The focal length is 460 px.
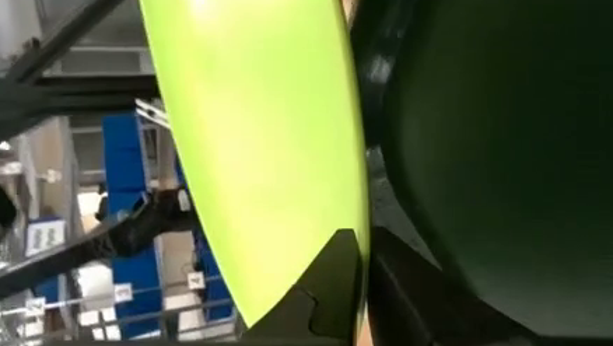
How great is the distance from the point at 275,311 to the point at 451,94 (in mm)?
137

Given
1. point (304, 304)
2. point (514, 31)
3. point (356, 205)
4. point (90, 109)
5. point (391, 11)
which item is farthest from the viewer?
point (90, 109)

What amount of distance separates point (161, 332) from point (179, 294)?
211 mm

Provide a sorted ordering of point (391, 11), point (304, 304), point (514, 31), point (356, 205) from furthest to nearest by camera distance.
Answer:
1. point (391, 11)
2. point (514, 31)
3. point (356, 205)
4. point (304, 304)

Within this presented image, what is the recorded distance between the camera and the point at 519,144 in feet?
0.481

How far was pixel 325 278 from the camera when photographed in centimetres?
7.6

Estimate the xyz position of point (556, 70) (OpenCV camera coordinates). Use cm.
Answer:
(7.2, -2.9, 12.8)

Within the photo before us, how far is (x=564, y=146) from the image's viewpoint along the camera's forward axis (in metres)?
0.130

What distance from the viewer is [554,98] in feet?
0.428

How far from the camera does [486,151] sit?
0.162 metres

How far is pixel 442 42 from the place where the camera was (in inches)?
6.98

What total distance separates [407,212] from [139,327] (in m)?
2.387

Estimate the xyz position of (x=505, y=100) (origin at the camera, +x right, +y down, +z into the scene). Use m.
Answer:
(0.066, -0.024, 0.149)

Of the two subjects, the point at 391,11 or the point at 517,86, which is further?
the point at 391,11

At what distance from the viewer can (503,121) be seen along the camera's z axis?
0.152 meters

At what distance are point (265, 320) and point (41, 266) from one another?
0.646 metres

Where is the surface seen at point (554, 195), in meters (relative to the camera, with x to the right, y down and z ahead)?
(0.075, 0.007, 0.136)

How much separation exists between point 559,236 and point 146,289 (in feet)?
8.033

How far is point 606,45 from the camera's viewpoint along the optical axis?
11.3 centimetres

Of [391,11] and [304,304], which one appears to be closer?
[304,304]

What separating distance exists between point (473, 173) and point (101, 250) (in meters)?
0.572

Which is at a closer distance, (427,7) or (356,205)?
(356,205)

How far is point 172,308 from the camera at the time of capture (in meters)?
2.385
